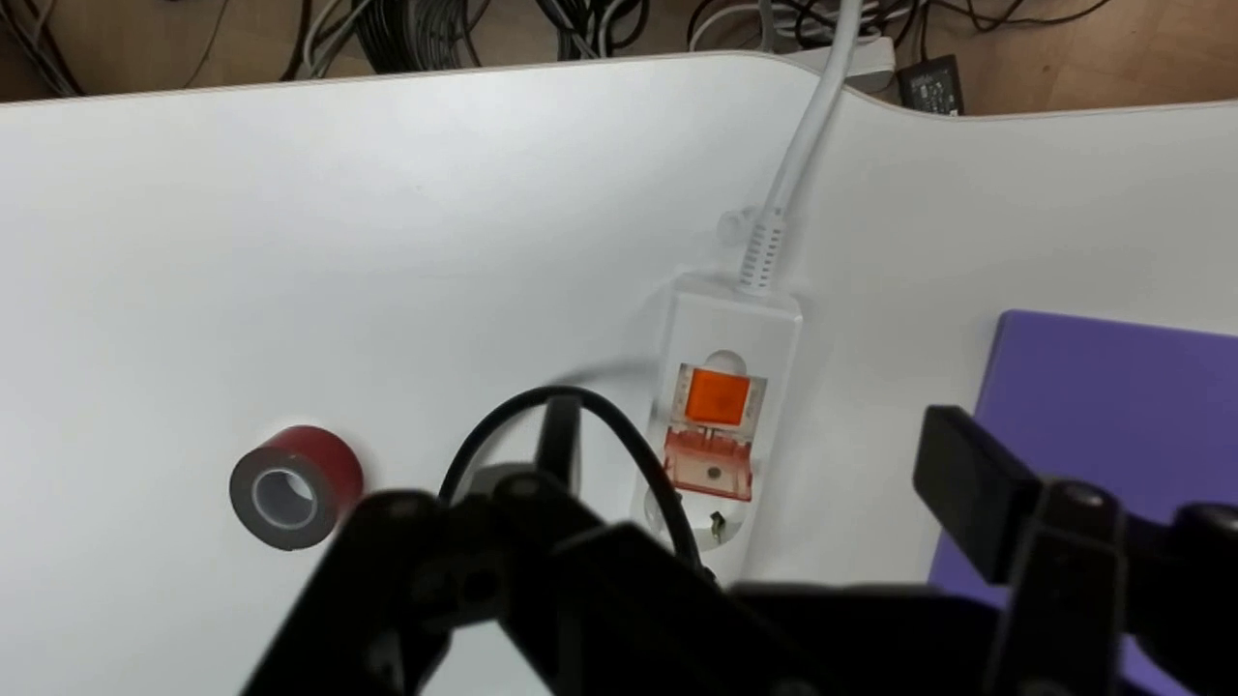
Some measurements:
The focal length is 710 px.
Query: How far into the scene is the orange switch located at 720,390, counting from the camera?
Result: It's roughly 26.9 centimeters from the lens.
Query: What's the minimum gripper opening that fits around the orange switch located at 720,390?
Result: roughly 2.2 centimeters
